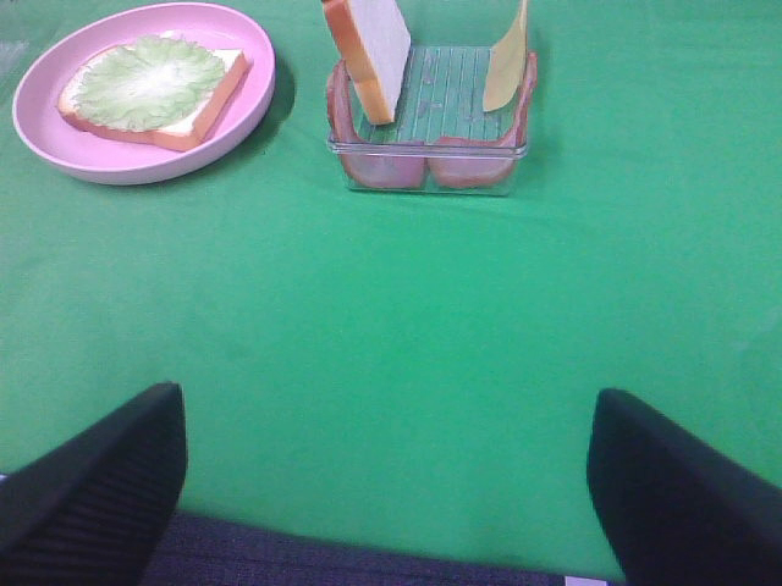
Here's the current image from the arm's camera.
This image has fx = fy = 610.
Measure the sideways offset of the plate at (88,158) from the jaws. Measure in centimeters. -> 22.6 to the left
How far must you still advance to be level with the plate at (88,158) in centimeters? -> 37.9
